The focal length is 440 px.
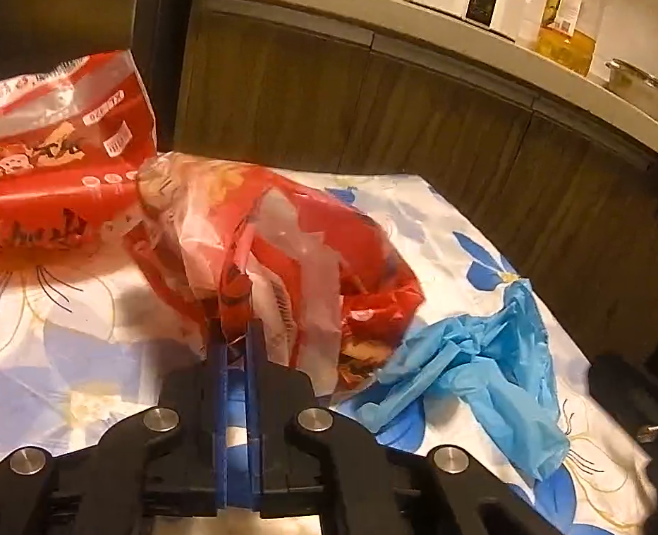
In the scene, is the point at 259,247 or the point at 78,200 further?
the point at 78,200

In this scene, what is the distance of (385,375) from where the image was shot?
0.157 metres

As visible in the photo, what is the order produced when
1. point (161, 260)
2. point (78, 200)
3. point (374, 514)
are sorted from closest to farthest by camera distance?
point (374, 514), point (161, 260), point (78, 200)

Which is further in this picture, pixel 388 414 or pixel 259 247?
pixel 388 414

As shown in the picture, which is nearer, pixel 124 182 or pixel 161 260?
pixel 161 260

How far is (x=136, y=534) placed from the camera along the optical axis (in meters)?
0.052

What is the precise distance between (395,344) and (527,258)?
75.4 centimetres

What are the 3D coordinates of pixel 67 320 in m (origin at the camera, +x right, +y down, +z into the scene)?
(-0.104, 0.024, 0.153)

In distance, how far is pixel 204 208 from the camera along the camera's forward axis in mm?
121

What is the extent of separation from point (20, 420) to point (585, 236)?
2.967 feet

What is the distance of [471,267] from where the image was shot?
1.070 feet

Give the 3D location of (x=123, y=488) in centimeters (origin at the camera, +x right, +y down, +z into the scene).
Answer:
(-3.2, 3.8, 6.0)

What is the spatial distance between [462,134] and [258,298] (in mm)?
673

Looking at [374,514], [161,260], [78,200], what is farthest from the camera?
[78,200]

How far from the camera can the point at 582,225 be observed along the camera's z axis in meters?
0.754

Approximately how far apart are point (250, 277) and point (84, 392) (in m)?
0.077

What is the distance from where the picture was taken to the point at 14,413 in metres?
0.113

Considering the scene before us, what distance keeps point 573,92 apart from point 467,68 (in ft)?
0.630

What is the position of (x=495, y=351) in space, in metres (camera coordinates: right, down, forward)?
(0.083, 0.041, 0.202)

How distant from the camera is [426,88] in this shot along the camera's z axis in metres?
0.667

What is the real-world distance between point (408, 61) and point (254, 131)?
30.0cm

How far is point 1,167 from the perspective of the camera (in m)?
0.137

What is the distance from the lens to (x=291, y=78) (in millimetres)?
685
